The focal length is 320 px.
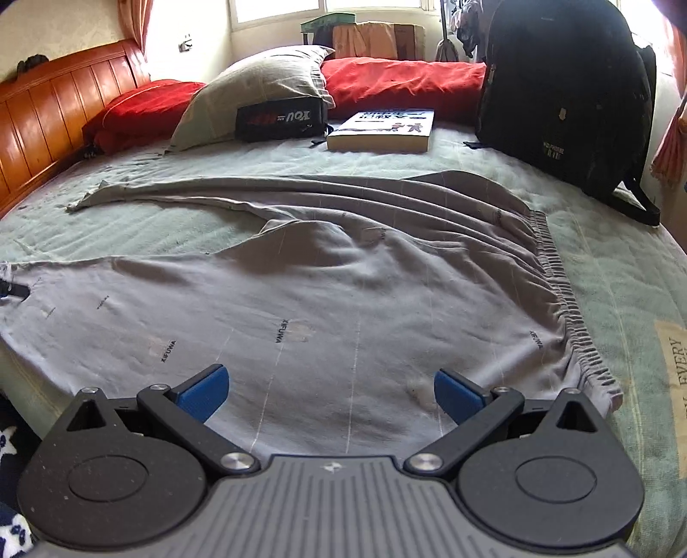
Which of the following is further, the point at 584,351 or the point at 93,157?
the point at 93,157

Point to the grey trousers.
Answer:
(344,292)

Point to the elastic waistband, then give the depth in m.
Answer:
(563, 296), 0.206 m

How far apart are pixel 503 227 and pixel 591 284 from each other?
10.7 cm

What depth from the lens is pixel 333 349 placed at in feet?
0.655

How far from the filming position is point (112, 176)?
61.5 centimetres

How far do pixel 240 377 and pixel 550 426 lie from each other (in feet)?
0.560

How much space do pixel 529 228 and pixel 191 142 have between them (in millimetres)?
756

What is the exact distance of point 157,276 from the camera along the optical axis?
269 millimetres

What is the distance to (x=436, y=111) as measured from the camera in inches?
25.59

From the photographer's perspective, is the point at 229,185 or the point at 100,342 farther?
the point at 229,185

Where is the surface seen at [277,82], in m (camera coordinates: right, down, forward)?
(-0.134, -0.503, 0.624)

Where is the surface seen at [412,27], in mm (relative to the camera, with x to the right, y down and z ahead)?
(446, -1511, 1284)

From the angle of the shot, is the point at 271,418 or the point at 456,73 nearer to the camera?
the point at 271,418

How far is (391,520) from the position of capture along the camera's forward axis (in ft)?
0.136

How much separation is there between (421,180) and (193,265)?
26.6cm

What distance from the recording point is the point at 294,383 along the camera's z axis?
0.184 metres

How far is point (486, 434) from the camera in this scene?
0.210 ft

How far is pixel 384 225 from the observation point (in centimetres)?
27.1
